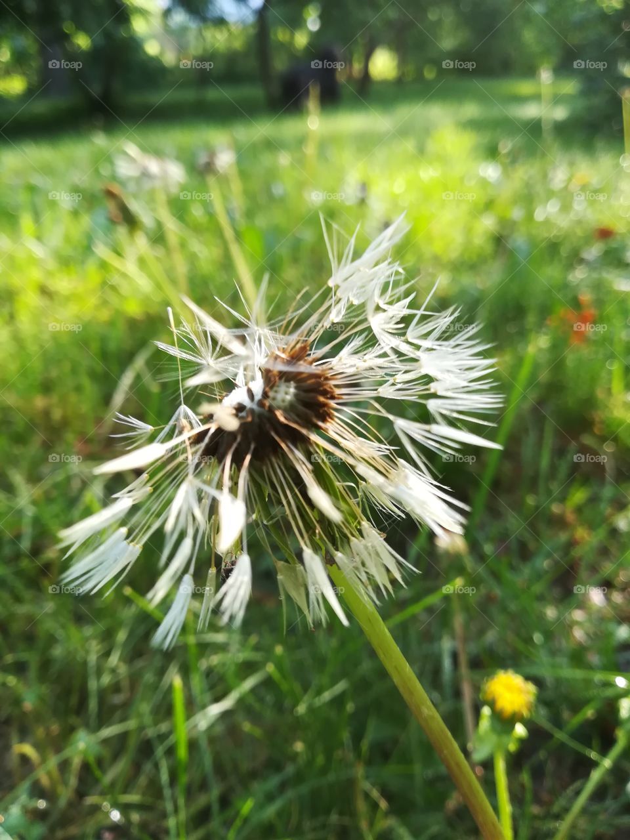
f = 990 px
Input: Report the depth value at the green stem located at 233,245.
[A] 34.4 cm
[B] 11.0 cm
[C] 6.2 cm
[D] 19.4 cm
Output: [A] 34.4 cm
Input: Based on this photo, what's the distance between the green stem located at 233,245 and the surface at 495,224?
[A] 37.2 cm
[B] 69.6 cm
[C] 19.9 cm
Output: [C] 19.9 cm
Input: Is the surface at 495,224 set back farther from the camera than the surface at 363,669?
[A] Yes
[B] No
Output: [A] Yes
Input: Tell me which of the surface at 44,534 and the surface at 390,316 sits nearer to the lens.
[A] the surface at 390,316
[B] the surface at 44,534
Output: [A] the surface at 390,316
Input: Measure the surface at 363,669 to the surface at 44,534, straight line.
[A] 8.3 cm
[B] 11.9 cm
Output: [B] 11.9 cm
